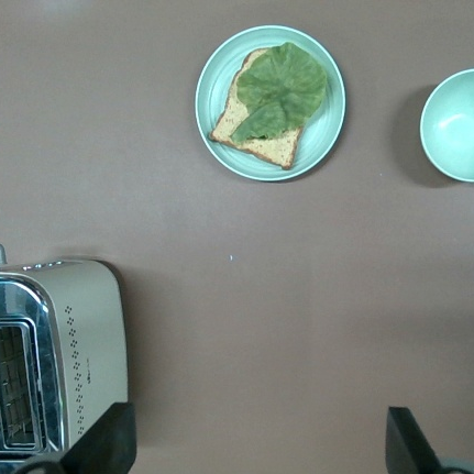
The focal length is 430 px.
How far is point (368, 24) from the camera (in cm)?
56.1
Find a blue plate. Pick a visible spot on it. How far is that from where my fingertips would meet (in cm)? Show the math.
Where the fingertips would meet: pixel (261, 429), depth ≈ 16.4 cm
Blue plate: pixel (322, 129), depth ≈ 57.3 cm
Forward = object depth - fingertip depth = 57.3 - 16.4 = 40.9 cm
Right of the fingertips ≈ 5.7 cm
Down from the fingertips ≈ -25.0 cm
Straight-line distance = √(forward² + right² + down²) = √(40.9² + 5.7² + (-25.0)²) = 48.3 cm
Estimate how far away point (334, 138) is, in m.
0.56
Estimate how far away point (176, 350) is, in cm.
63.0
